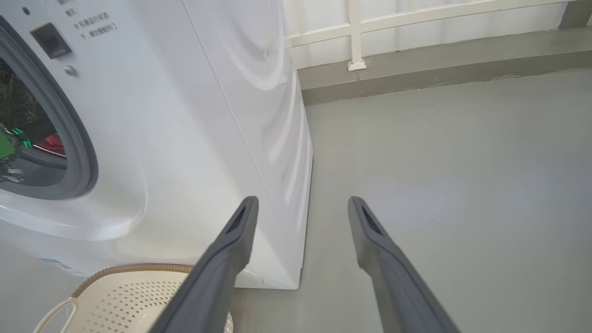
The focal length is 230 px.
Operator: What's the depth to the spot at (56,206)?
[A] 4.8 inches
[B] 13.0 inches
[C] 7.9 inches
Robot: B
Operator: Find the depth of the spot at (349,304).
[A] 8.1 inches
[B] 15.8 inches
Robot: B
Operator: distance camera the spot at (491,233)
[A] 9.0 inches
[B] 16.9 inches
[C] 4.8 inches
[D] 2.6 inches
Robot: B
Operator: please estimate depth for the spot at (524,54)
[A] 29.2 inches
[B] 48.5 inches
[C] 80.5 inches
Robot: A
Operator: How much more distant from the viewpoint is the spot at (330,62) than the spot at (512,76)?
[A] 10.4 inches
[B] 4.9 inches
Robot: A
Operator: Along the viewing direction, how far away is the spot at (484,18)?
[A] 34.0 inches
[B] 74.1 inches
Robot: A
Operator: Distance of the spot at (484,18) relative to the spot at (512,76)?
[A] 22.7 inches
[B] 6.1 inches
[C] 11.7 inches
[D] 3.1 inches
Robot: C
